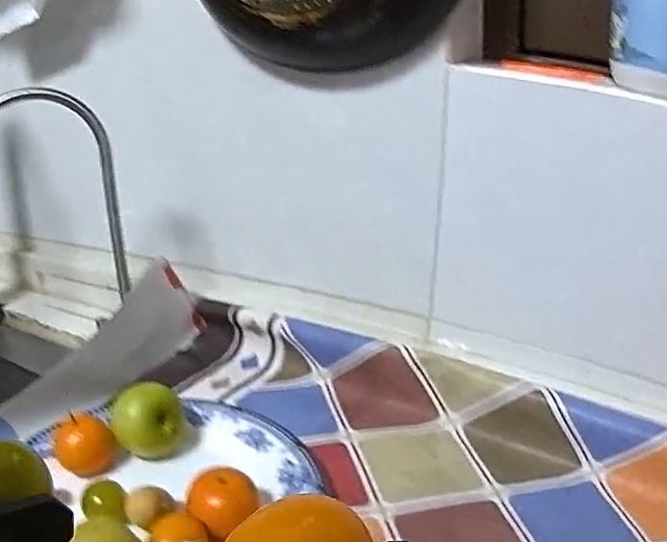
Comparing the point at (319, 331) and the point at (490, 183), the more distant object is the point at (319, 331).
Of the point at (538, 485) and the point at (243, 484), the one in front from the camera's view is the point at (243, 484).
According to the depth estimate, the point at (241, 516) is 29.2 cm from the camera.
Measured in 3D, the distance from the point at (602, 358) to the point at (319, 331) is 21.3 cm.
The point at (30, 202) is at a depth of 64.0 cm.
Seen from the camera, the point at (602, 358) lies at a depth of 38.1 cm.
